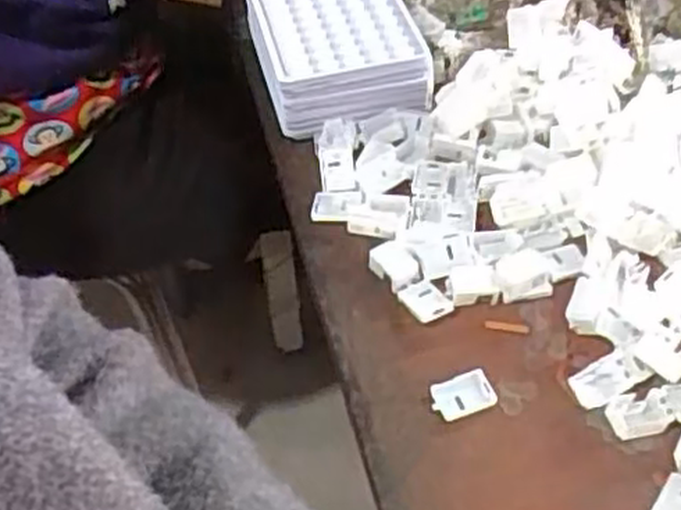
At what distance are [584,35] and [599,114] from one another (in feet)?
0.20

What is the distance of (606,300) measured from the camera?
17.32 inches

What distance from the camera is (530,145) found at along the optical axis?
522 mm

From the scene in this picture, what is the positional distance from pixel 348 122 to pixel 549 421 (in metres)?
0.23

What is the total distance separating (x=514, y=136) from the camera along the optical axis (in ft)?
1.73

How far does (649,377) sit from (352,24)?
286 millimetres

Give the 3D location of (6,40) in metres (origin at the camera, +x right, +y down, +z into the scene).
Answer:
(-0.261, -0.168, 0.683)

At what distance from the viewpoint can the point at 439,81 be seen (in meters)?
0.56

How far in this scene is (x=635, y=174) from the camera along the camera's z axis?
0.48m

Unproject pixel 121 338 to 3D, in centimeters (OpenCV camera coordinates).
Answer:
(-8.8, 3.4, 35.3)

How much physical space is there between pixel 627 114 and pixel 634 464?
22.0 cm

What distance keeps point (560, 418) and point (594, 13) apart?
0.30 metres

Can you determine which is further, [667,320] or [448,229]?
[448,229]

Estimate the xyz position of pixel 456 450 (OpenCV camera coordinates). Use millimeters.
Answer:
(54, 91, 407)

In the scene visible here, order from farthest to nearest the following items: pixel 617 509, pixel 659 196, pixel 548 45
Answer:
pixel 548 45 > pixel 659 196 > pixel 617 509

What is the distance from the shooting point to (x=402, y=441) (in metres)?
0.41

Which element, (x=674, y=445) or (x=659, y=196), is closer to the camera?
(x=674, y=445)

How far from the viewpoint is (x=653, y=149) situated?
1.637 ft

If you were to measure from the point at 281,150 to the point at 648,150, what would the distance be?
21.8 cm

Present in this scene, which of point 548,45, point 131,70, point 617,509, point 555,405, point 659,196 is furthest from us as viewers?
point 131,70

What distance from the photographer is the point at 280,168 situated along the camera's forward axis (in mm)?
535

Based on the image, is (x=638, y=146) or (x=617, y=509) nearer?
(x=617, y=509)

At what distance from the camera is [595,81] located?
529mm
